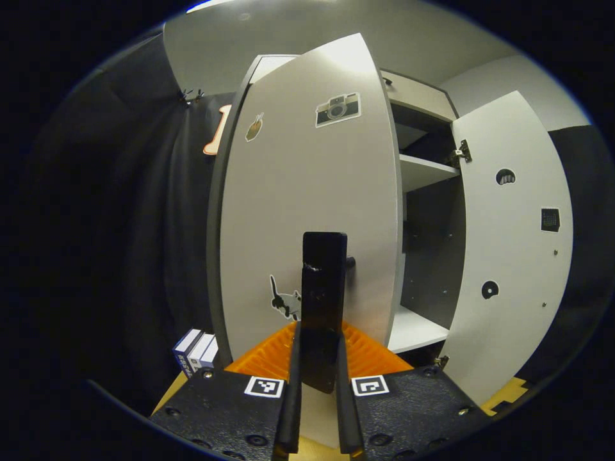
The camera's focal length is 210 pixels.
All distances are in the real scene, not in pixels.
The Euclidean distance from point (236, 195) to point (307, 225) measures 14cm.
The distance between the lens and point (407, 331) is 42cm.
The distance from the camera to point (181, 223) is 68cm.
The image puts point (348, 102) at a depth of 16cm.
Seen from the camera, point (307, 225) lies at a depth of 17cm.
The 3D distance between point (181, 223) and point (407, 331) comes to 84cm.
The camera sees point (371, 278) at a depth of 13cm.
